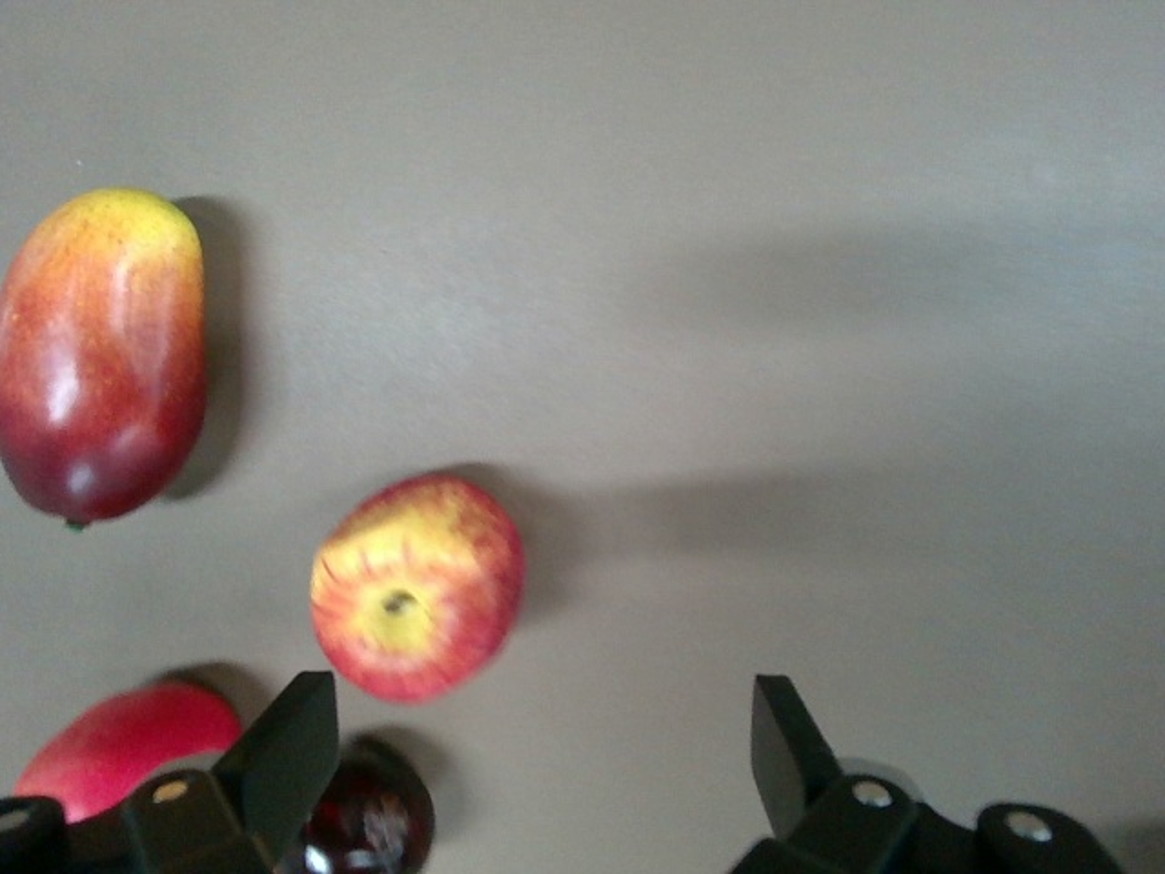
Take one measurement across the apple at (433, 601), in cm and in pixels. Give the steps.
Physical size ~ 6.7 cm
Edge pixels: (348, 516), (491, 659)
Size in pixels = sqrt((491 - 348)**2 + (659 - 516)**2) = 202 px
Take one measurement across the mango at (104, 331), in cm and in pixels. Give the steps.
Physical size ~ 11.3 cm
Edge pixels: (104, 190), (104, 519)
Size in pixels = 519 - 190 = 329 px
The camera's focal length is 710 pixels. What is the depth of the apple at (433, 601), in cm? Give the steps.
Depth = focal length * physical size / size in pixels = 710 * 6.7 / 202 = 23.5 cm
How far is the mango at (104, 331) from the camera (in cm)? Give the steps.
Depth = focal length * physical size / size in pixels = 710 * 11.3 / 329 = 24.4 cm
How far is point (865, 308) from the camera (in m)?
0.252
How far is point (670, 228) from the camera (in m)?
0.254
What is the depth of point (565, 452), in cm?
27.2
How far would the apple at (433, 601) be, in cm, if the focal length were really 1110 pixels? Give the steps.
Depth = focal length * physical size / size in pixels = 1110 * 6.7 / 202 = 36.8 cm
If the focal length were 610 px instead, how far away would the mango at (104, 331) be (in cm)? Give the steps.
Depth = focal length * physical size / size in pixels = 610 * 11.3 / 329 = 21.0 cm
